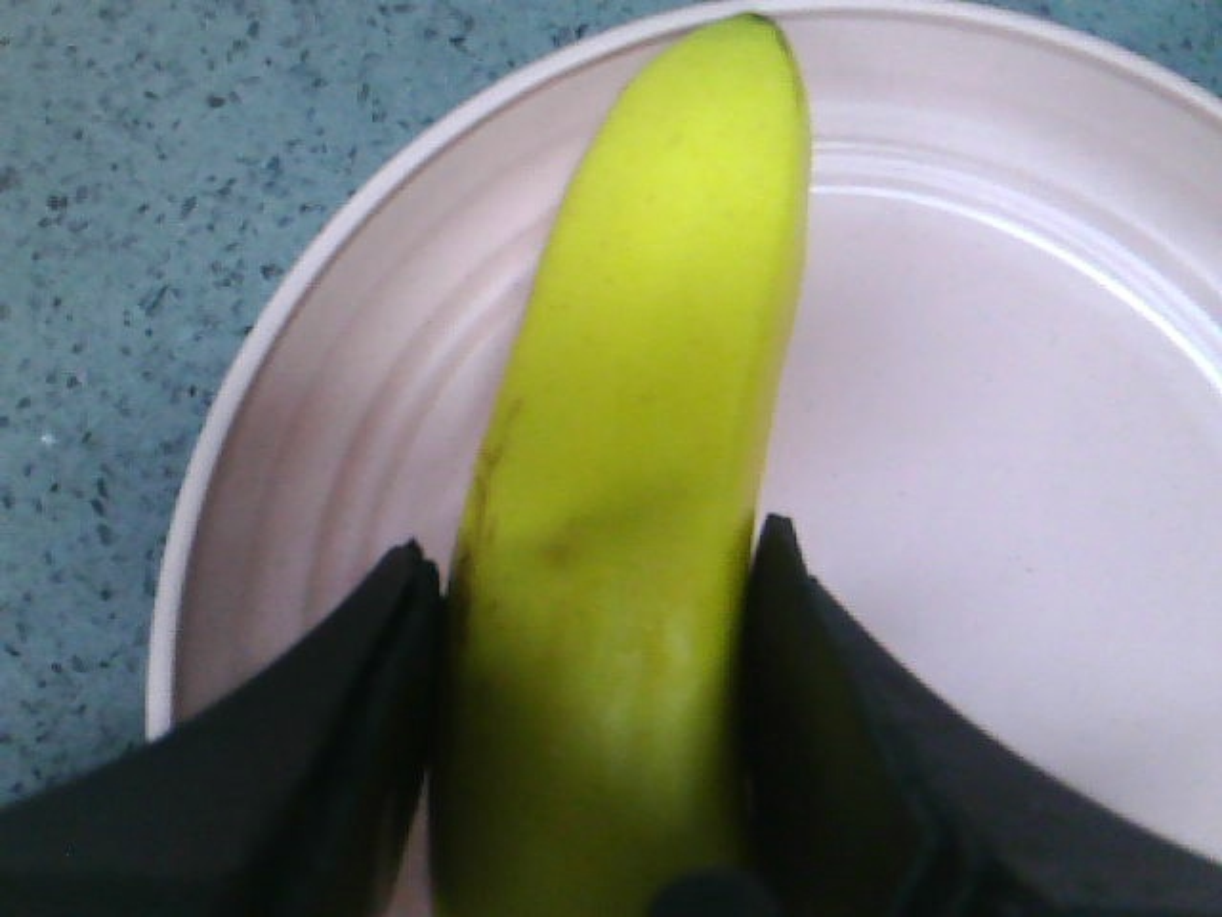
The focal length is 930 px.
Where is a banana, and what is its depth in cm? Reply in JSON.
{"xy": [587, 784], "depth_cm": 10.1}
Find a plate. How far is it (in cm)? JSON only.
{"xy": [995, 463], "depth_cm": 15.4}
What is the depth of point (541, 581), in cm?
10.8
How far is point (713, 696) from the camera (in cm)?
10.9
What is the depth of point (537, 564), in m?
0.109
